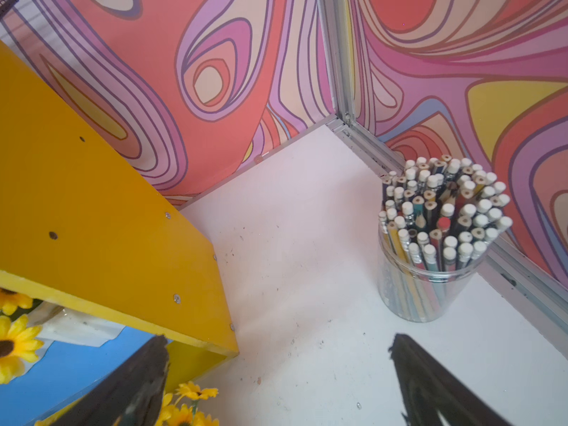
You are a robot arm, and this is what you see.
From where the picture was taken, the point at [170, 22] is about 39.0 cm away.
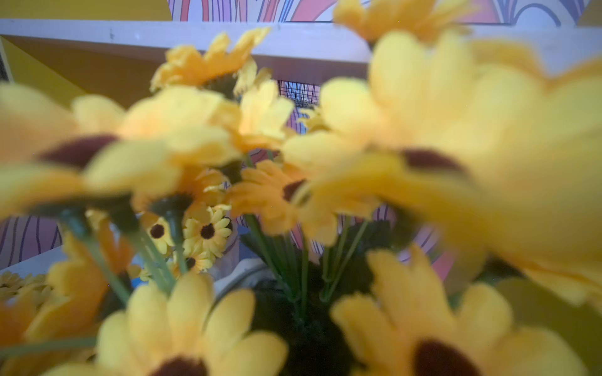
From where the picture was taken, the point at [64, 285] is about 7.1 cm away.
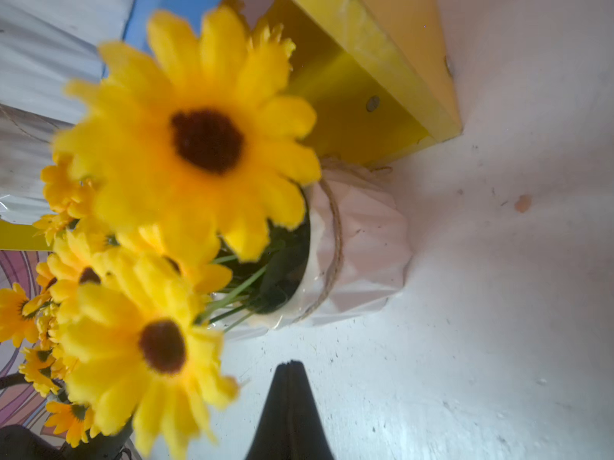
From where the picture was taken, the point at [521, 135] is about 13.0 cm away.
